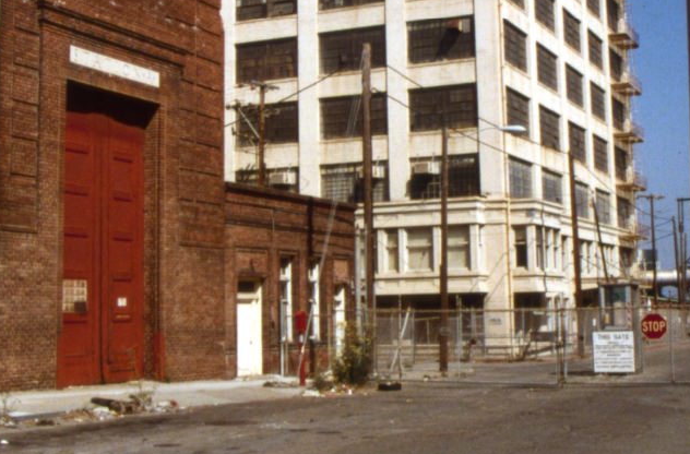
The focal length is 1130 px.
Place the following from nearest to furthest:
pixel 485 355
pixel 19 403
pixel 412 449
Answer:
pixel 412 449
pixel 19 403
pixel 485 355

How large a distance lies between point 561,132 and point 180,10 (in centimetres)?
3510

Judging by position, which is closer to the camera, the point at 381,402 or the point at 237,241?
the point at 381,402

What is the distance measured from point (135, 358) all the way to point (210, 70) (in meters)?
7.65

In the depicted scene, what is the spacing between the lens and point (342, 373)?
2791 cm

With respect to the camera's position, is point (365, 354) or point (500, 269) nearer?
point (365, 354)

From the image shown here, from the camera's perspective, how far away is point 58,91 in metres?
24.4

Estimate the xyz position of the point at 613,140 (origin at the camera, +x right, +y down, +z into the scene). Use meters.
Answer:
(16.88, -5.44, 70.08)

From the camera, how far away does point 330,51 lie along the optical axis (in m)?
54.5

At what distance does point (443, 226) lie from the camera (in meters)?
39.0

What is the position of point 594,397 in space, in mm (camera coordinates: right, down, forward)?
(5316, 3639, 24060)

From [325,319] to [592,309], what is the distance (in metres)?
8.40

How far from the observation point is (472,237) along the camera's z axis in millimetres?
51721

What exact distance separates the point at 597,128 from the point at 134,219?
4483 centimetres

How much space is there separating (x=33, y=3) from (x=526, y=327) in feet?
107

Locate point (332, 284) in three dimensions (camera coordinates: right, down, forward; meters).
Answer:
(-0.37, 1.74, 34.95)

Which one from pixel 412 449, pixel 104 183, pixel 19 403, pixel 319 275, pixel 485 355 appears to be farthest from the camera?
pixel 485 355

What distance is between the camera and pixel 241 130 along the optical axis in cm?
5559

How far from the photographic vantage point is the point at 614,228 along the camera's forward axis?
68.1 meters

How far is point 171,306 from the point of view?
89.4ft

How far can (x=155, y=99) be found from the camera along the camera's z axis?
27245 millimetres

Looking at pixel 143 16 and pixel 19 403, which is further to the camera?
pixel 143 16

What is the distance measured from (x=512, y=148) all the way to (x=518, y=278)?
6074 mm
